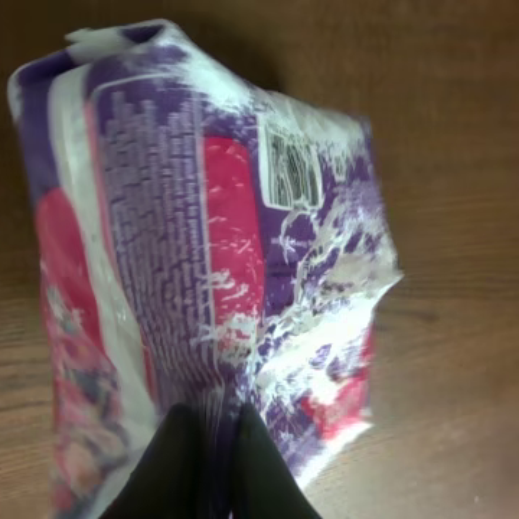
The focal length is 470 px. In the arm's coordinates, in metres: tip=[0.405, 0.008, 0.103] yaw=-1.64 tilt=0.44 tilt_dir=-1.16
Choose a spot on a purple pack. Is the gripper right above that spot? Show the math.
Purple pack: at (219, 268)
Going straight down, the gripper lands at: (103, 284)
Offset right in the image ≈ 0.005 m
Offset up in the image ≈ 0.032 m
Image right, in the arm's axes = (cos(yaw), sin(yaw)) = (cos(-1.64), sin(-1.64)) = (-0.069, -0.998)
Image up, in the arm's axes = (-sin(yaw), cos(yaw)) = (0.998, -0.069)
Move = offset right · image right + offset up · image up = 0.005 · (-0.069, -0.998) + 0.032 · (0.998, -0.069) = (0.032, -0.007) m
New position = tip + move = (0.405, 0.008) + (0.032, -0.007) = (0.437, 0.001) m
Length of the move = √(0.032² + (-0.007)²) = 0.033 m
Lined up (within 0.02 m)? 0.033 ≥ 0.02, so no
